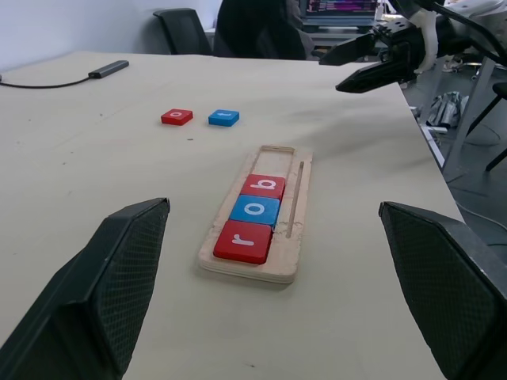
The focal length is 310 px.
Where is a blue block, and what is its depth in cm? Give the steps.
Position in the image: (259, 210)
Edges: (235, 205), (277, 213)
Span in the image = √((277 - 235)² + (213 - 205)²) = 43 px
True span ≈ 3.3 cm
Depth = focal length · true span / span in the image = 310 · 3.3 / 43 = 23.8 cm
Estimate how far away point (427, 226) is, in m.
0.077
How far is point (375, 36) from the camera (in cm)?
37.9
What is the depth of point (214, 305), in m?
0.186
